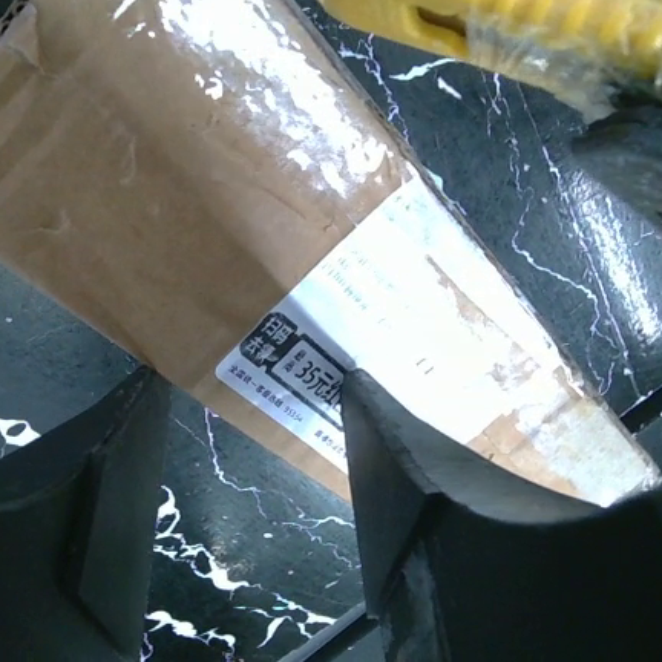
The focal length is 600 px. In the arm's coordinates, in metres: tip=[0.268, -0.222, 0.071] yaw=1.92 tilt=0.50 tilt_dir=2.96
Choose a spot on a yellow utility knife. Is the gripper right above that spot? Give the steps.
Yellow utility knife: pixel (575, 29)
Spot straight below the gripper: (258, 377)
Offset right in the picture ≈ 0.021 m
Offset up in the picture ≈ 0.080 m
Picture right, in the arm's axes = (cos(yaw), sin(yaw)) = (cos(1.92), sin(1.92)) = (-0.342, 0.940)
Picture up, in the arm's axes = (-sin(yaw), cos(yaw)) = (-0.940, -0.342)
Move = offset right × picture right + offset up × picture up = 0.021 × (-0.342, 0.940) + 0.080 × (-0.940, -0.342) = (-0.082, -0.008) m
Goal = tip + move = (0.268, -0.222) + (-0.082, -0.008) = (0.186, -0.230) m
Length of the move = √((-0.082)² + (-0.008)²) = 0.082 m
Lined up (within 0.02 m)? 0.082 ≥ 0.02, so no
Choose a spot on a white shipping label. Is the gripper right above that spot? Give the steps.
White shipping label: pixel (408, 302)
Spot straight below the gripper: (258, 377)
Offset right in the picture ≈ 0.031 m
Offset up in the picture ≈ 0.024 m
Picture right, in the arm's axes = (cos(yaw), sin(yaw)) = (cos(1.92), sin(1.92)) = (-0.342, 0.940)
Picture up, in the arm's axes = (-sin(yaw), cos(yaw)) = (-0.940, -0.342)
Move = offset right × picture right + offset up × picture up = 0.031 × (-0.342, 0.940) + 0.024 × (-0.940, -0.342) = (-0.033, 0.021) m
Goal = tip + move = (0.268, -0.222) + (-0.033, 0.021) = (0.235, -0.201) m
Length of the move = √((-0.033)² + 0.021²) = 0.039 m
Lined up (within 0.02 m)? 0.039 ≥ 0.02, so no
